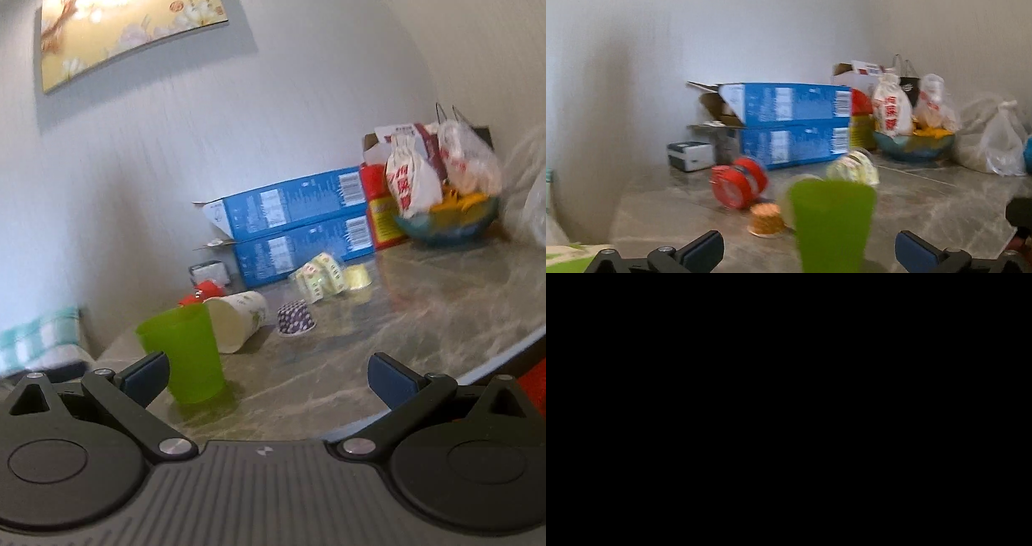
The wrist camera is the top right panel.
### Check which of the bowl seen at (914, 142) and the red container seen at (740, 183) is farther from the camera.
The bowl is further away.

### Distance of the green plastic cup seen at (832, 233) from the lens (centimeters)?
Close to 19.7 cm.

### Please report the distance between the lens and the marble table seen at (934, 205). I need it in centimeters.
Looks like 38.8 cm.

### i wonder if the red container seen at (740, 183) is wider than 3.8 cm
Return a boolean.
true

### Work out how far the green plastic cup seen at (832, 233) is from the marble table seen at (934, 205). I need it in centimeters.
Just about 26.3 cm.

